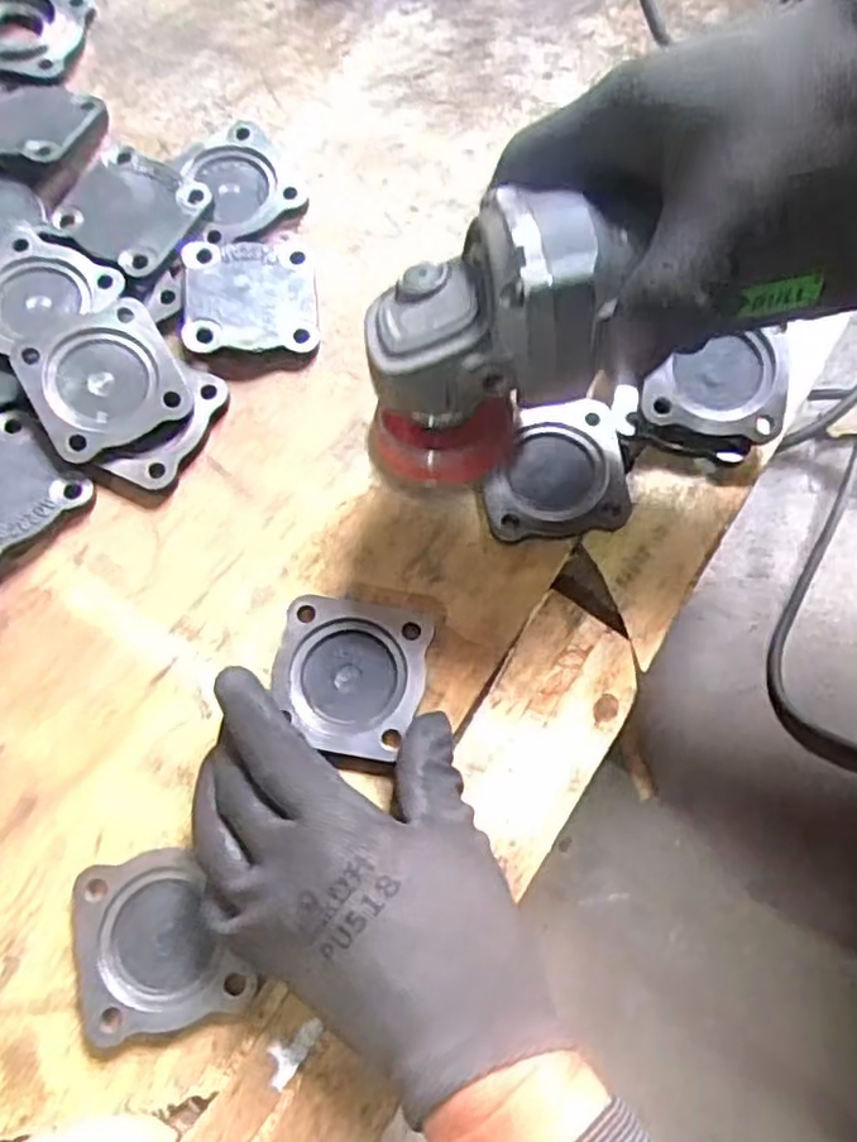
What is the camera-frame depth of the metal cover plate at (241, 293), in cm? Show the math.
Edge pixels: (183, 300), (318, 300)
Physical span across the view ≈ 7.1 cm
Span in pixels = 318 - 183 = 135 px
Focal length ≈ 820 px
Distance = focal length × physical span / span in pixels = 820 × 7.1 / 135 = 43.1 cm
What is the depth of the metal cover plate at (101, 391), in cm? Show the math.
Edge pixels: (34, 411), (168, 347)
Physical span across the view ≈ 7.4 cm
Span in pixels = √((168 - 34)² + (411 - 347)²) = 148 px
Distance = focal length × physical span / span in pixels = 820 × 7.4 / 148 = 41.0 cm
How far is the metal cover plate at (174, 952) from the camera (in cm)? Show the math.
Edge pixels: (80, 1023), (258, 977)
Physical span across the view ≈ 7.5 cm
Span in pixels = √((258 - 80)² + (1023 - 977)²) = 184 px
Distance = focal length × physical span / span in pixels = 820 × 7.5 / 184 = 33.4 cm
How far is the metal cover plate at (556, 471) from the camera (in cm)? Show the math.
Edge pixels: (481, 491), (629, 491)
Physical span across the view ≈ 7.3 cm
Span in pixels = 629 - 481 = 148 px
Distance = focal length × physical span / span in pixels = 820 × 7.3 / 148 = 40.4 cm
